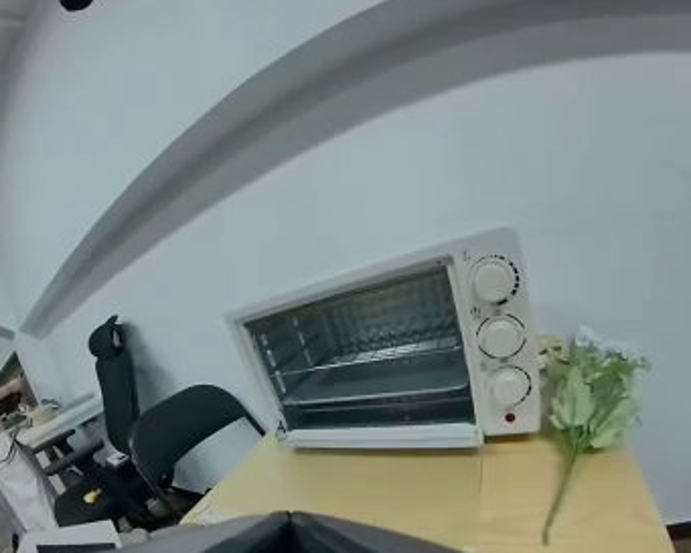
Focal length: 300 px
distance from camera to the surface at (124, 365) (centimeters) ... 110
the surface at (280, 367) distance to camera (centimeters) ... 53
depth of the surface at (94, 466) (centimeters) ... 78
the surface at (86, 428) distance from lens (centimeters) ... 139
Distance (the surface at (392, 86), the surface at (94, 466)) (centimeters) ... 160
